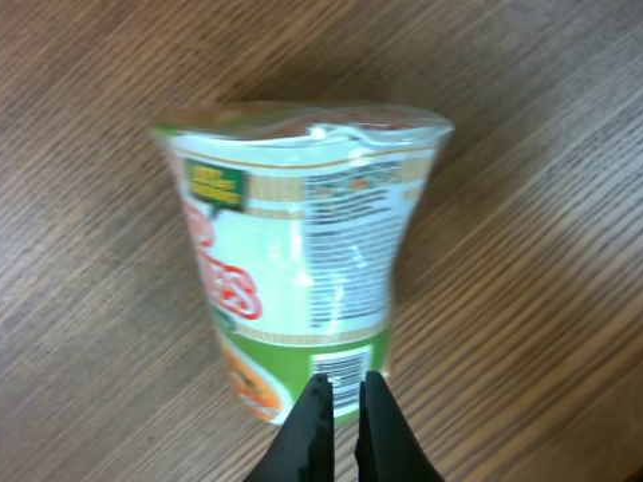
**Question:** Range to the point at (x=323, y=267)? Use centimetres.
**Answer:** I'd estimate 13.2 centimetres.

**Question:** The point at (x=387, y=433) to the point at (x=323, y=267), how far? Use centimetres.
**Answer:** They're about 7.0 centimetres apart.

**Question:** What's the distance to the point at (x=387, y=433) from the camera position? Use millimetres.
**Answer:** 66 millimetres.

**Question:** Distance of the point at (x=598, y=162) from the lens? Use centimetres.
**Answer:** The point at (x=598, y=162) sits about 21.4 centimetres away.

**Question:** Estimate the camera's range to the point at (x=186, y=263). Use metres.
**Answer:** Close to 0.204 metres.

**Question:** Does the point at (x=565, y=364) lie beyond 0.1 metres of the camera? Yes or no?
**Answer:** yes

